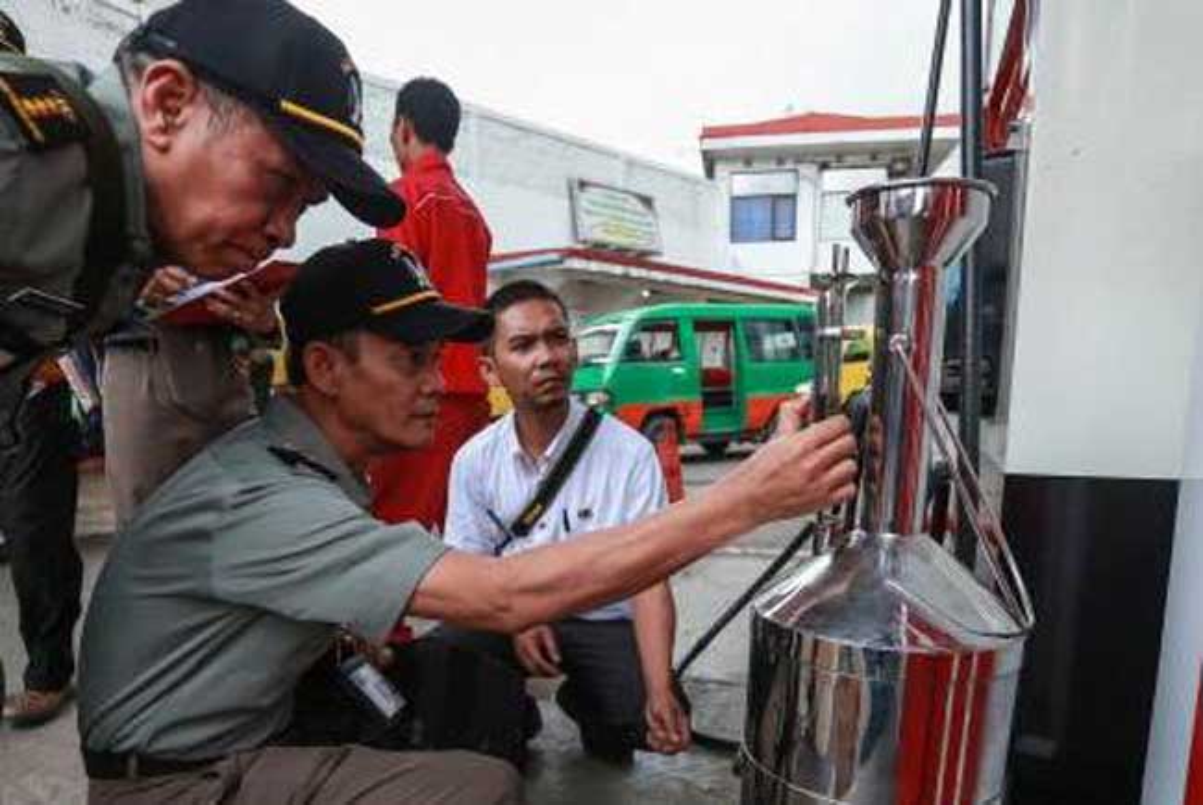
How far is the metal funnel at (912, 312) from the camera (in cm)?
94.9
